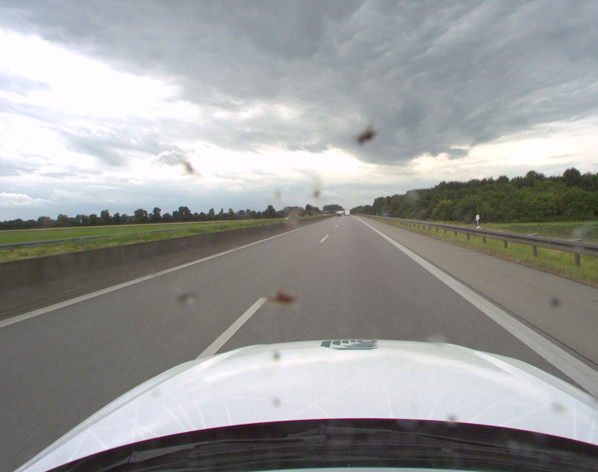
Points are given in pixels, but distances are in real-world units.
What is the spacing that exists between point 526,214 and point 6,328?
70.8 meters

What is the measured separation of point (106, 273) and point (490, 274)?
8925 mm

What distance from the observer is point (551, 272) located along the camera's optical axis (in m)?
7.46

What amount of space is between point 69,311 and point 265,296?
3.19 metres

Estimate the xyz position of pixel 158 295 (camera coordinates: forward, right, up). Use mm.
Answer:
(7324, -2696, -1128)

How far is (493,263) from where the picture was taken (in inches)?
361

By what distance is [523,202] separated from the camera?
61.3 meters

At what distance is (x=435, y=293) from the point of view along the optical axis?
20.5ft

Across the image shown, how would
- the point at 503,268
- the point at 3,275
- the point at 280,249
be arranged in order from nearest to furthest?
the point at 3,275 < the point at 503,268 < the point at 280,249

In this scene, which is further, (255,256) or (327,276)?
(255,256)

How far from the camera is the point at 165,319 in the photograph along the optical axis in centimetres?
557

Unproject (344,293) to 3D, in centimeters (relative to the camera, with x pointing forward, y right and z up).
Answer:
(662, 91, -108)

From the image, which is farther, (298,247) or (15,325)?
(298,247)

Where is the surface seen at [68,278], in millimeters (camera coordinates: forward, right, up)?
(7703, -4556, -807)

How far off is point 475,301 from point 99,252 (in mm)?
8141

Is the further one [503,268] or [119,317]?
[503,268]

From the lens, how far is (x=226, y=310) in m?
5.93

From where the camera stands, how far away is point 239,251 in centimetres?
1510

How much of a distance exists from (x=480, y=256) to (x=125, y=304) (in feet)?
32.1

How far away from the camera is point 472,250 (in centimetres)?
1225

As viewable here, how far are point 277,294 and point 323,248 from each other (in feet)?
28.3

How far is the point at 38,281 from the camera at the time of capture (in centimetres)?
711

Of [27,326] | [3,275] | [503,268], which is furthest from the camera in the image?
[503,268]
